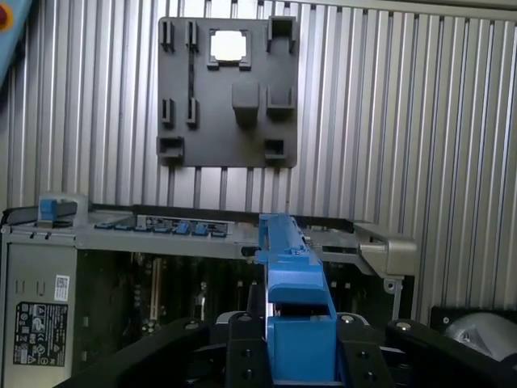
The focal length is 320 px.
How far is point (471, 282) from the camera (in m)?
0.502
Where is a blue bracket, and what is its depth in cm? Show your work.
Position in the image: (302, 339)
Edges: (268, 301), (330, 294)
Size in the image = sqrt((330 - 268)^2 + (301 - 294)^2) = 62 px
True size ≈ 2.1 cm
Distance = focal length * true size / size in the image = 320 * 2.1 / 62 = 10.8 cm
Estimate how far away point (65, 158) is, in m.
0.466
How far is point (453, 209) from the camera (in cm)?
49.4
